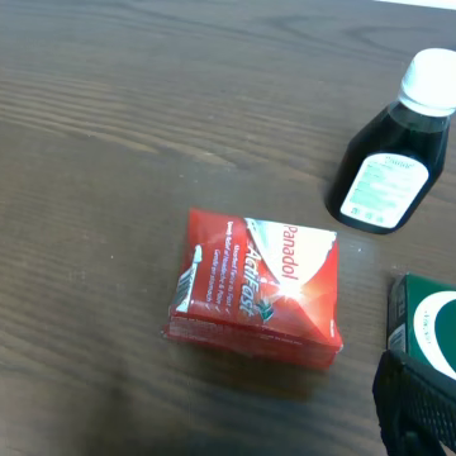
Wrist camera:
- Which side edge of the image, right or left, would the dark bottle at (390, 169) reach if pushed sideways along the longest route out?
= left
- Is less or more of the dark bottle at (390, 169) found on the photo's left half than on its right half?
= less
